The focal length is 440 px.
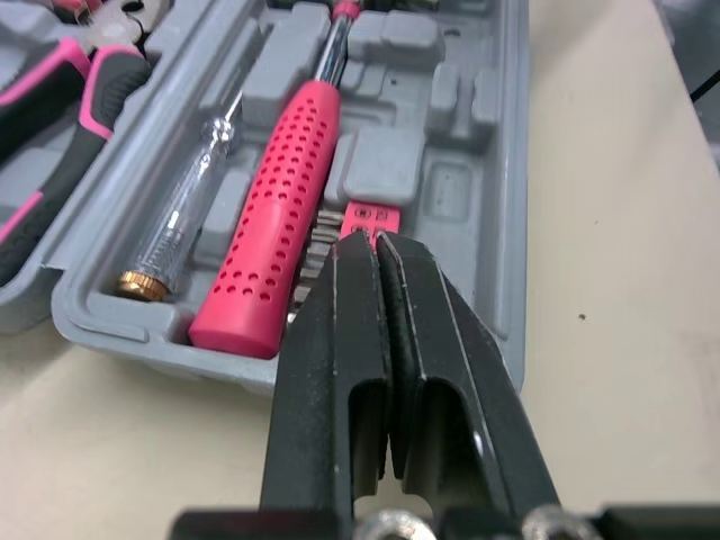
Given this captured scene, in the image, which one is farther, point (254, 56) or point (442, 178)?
point (254, 56)

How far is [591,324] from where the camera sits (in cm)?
12.0

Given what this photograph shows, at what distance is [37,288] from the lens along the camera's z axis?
0.116 meters

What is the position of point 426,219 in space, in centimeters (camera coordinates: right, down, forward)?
(2.0, -1.5, 13.5)

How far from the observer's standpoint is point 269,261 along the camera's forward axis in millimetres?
115

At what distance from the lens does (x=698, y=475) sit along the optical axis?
99 mm

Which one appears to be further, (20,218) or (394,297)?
(20,218)

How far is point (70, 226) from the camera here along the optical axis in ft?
0.404

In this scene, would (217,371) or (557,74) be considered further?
(557,74)

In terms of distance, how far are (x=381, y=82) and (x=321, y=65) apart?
0.024 m

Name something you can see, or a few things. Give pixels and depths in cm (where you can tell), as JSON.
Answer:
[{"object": "bit holder", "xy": [367, 215], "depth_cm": 12.5}, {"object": "clear tester screwdriver", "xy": [186, 208]}]

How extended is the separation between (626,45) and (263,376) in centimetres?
19.8

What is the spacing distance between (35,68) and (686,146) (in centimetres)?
23.3

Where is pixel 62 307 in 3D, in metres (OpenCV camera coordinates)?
(-0.072, 0.009, 0.106)

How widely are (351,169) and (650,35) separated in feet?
0.510

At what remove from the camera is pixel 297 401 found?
5.8 centimetres

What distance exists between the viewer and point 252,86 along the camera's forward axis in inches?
6.08

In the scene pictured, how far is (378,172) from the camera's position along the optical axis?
129 mm
